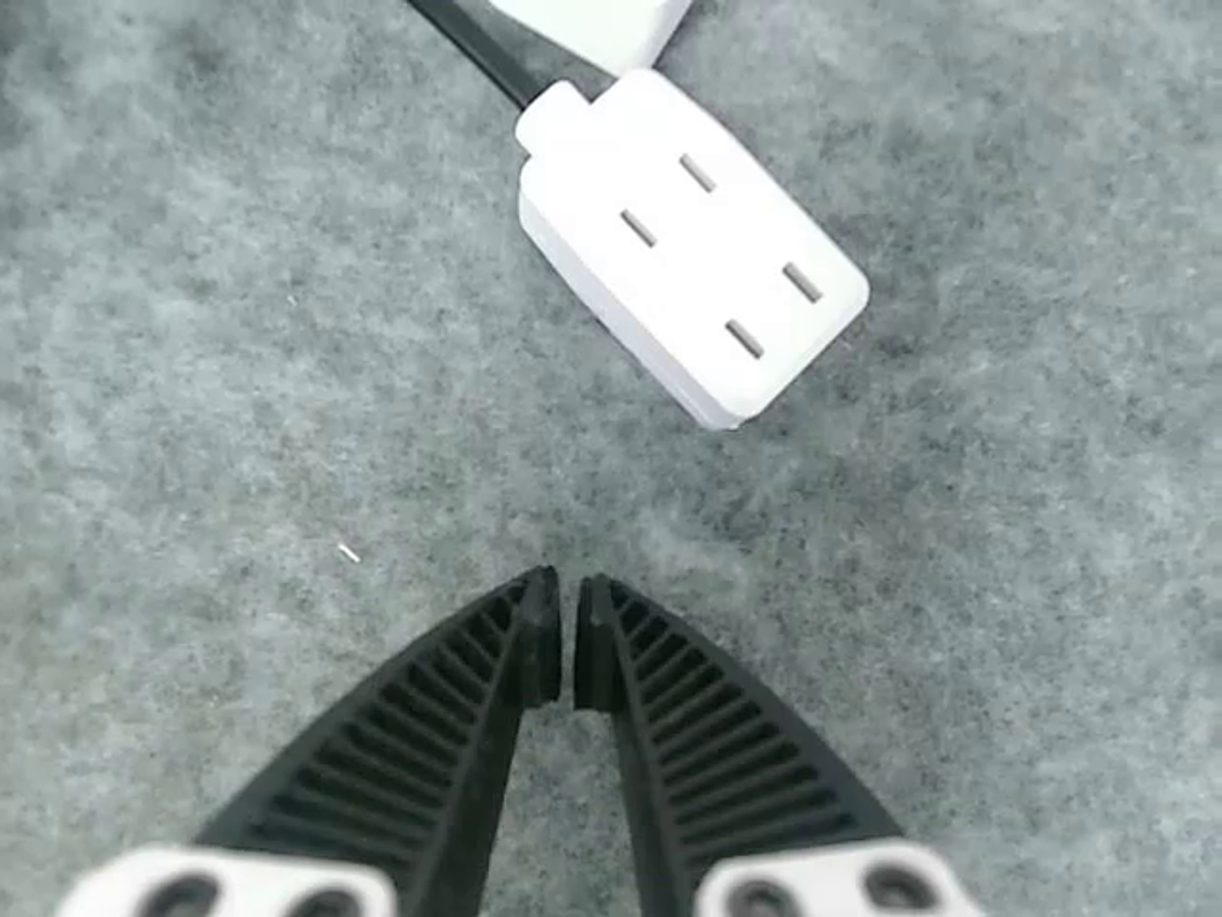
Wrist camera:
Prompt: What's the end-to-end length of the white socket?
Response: 5.8cm end to end.

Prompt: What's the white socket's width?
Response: I'd say 3.4cm.

